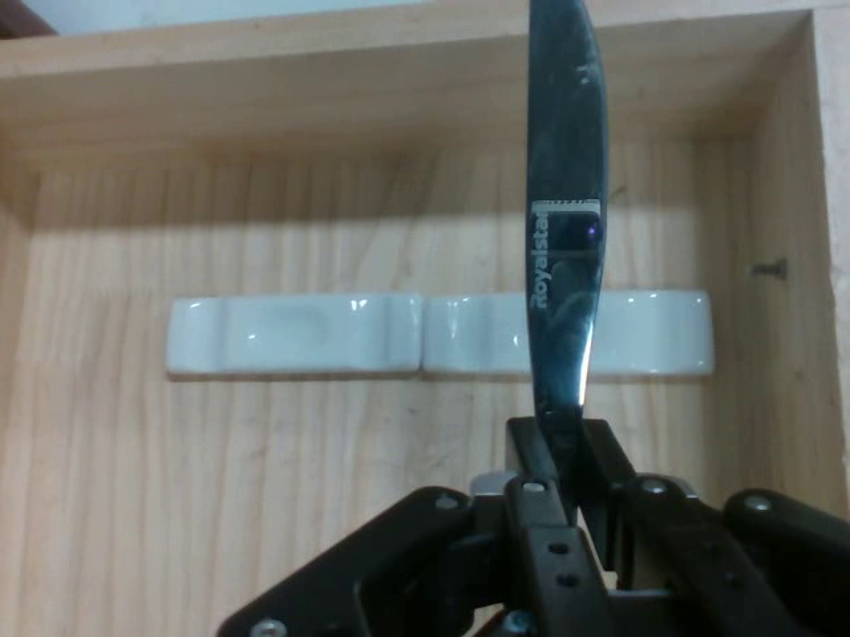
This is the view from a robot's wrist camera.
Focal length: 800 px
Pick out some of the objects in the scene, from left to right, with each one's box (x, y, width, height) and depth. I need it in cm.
- wooden box: [0, 0, 850, 637]; 34.7 cm
- white ceramic chopstick rest: [167, 295, 255, 81]; 33.8 cm
- white ceramic chopstick rest: [424, 291, 291, 85]; 31.2 cm
- metal screw: [436, 494, 24, 16]; 13.4 cm
- metal screw: [641, 479, 26, 16]; 13.9 cm
- metal screw: [744, 495, 29, 17]; 13.2 cm
- metal screw: [749, 259, 39, 21]; 27.8 cm

